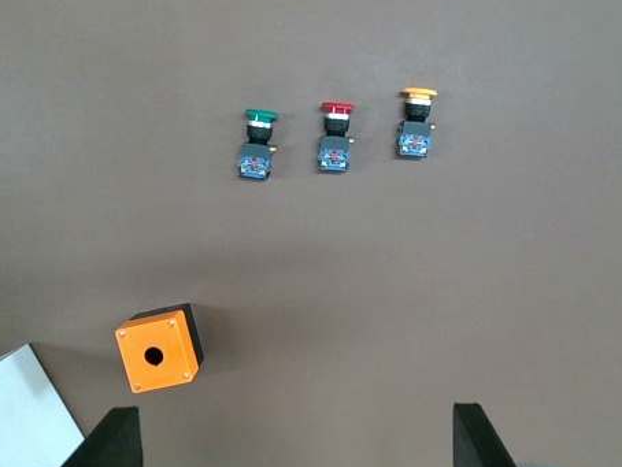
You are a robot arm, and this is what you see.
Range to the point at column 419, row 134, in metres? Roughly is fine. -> Approximately 0.60 metres.
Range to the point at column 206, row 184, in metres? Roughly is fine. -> Approximately 0.64 metres.
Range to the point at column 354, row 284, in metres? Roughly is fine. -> Approximately 0.66 metres.
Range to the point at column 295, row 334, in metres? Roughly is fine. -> Approximately 0.67 metres.
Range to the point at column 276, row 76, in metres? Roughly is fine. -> Approximately 0.62 metres.
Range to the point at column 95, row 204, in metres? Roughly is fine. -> Approximately 0.65 metres.
